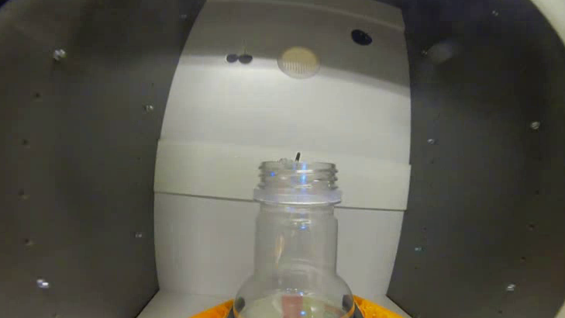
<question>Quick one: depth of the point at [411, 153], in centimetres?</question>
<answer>about 31 centimetres</answer>
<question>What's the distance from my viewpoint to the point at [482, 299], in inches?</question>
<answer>about 5 inches</answer>
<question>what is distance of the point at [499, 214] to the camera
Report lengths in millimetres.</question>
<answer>about 149 millimetres</answer>
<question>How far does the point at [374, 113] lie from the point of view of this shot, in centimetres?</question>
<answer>about 31 centimetres</answer>
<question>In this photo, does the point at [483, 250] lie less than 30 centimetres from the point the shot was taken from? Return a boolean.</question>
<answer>true</answer>
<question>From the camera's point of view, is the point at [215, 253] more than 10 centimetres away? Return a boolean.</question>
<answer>true</answer>
